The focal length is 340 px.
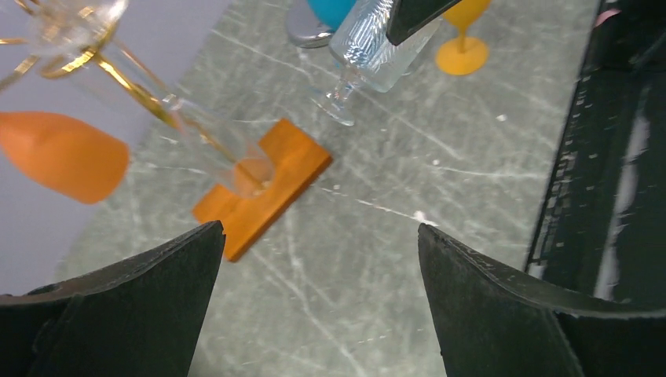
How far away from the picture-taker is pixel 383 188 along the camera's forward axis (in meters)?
0.470

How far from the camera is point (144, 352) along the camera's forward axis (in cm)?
8.8

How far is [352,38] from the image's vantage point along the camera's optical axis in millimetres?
272

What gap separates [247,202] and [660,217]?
1.630 ft

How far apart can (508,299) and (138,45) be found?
29.77 inches

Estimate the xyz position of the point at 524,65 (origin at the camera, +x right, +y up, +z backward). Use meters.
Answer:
(0.272, 0.177, -0.476)

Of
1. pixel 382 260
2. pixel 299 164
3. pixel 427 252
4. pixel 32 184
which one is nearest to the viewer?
pixel 427 252

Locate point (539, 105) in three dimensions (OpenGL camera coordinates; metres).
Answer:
(0.275, 0.113, -0.445)

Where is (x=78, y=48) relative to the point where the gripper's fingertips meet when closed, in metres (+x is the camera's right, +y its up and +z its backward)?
(-0.136, 0.097, -0.038)

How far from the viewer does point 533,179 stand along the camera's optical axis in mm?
411

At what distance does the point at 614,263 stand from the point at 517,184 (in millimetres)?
124

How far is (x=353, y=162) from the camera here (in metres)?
0.502

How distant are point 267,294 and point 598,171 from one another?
436mm

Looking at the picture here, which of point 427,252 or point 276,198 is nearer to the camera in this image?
point 427,252

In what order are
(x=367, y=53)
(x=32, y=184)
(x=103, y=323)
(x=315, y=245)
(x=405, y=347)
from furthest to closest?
(x=32, y=184)
(x=315, y=245)
(x=405, y=347)
(x=367, y=53)
(x=103, y=323)

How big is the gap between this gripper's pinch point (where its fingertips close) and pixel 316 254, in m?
0.321

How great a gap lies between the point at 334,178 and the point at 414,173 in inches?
4.49

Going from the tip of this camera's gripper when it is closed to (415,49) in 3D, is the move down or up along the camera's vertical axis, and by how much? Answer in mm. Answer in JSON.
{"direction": "up", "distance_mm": 134}

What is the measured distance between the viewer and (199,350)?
46.1 centimetres

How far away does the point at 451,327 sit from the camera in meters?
0.106

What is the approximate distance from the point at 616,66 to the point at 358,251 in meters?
0.406

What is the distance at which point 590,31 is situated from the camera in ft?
1.524

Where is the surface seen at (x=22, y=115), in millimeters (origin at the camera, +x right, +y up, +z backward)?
(-296, 71, -320)

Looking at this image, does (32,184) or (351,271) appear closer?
(351,271)

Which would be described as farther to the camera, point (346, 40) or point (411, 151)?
point (411, 151)

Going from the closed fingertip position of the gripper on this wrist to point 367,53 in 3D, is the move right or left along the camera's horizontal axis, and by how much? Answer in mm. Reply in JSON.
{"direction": "right", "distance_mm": 34}

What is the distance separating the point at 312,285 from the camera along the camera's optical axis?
44.7cm
